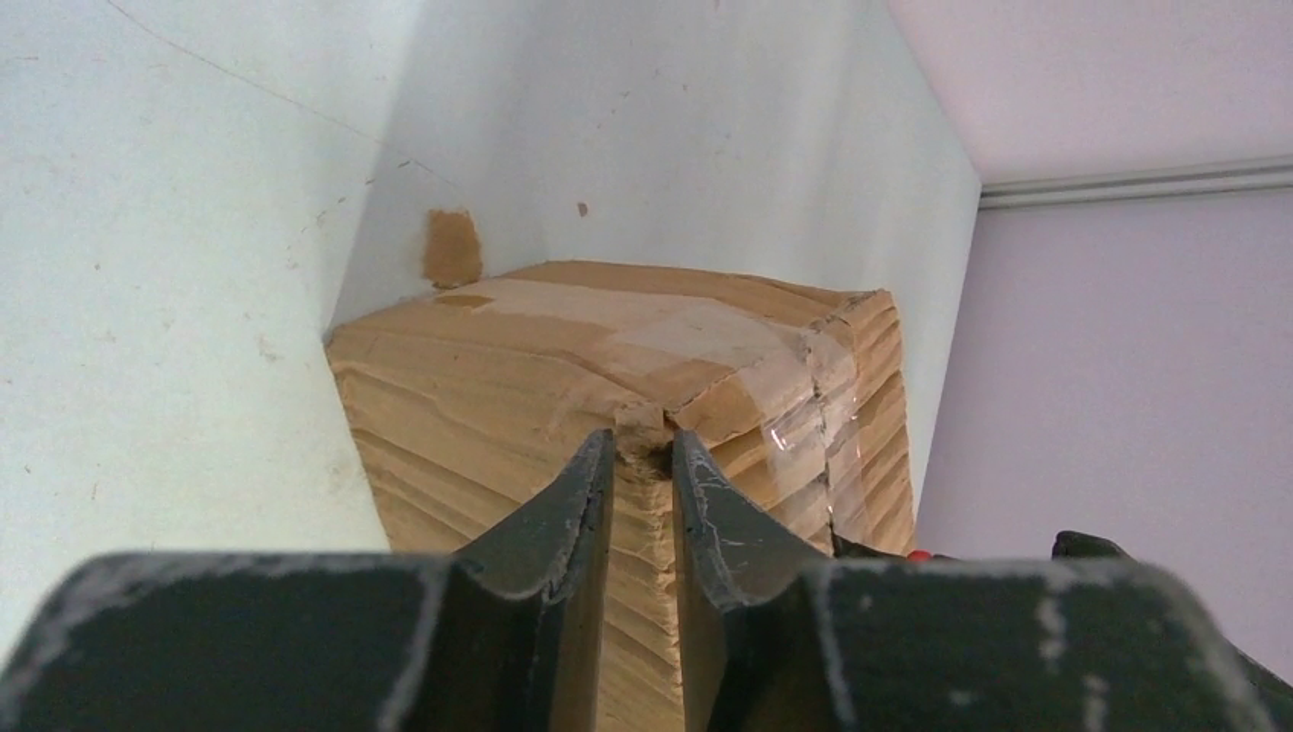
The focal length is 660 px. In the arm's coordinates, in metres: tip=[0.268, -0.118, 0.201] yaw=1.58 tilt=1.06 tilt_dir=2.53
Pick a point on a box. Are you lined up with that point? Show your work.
Box: pixel (503, 382)
Where the gripper would land if lowered vertically: (526, 422)
Error right in the image ≈ 0.002 m
Error up in the image ≈ 0.009 m
Image right, in the arm's axes = (cos(yaw), sin(yaw)) = (cos(1.58), sin(1.58)) = (-0.009, 1.000)
Image up, in the arm's axes = (-sin(yaw), cos(yaw)) = (-1.000, -0.009)
Move = error right × image right + error up × image up = 0.002 × (-0.009, 1.000) + 0.009 × (-1.000, -0.009) = (-0.009, 0.002) m
Target = tip + move = (0.268, -0.118) + (-0.009, 0.002) = (0.259, -0.116) m
Length of the move = √((-0.009)² + 0.002²) = 0.009 m
Lined up (within 0.02 m)? 0.009 < 0.02, so yes
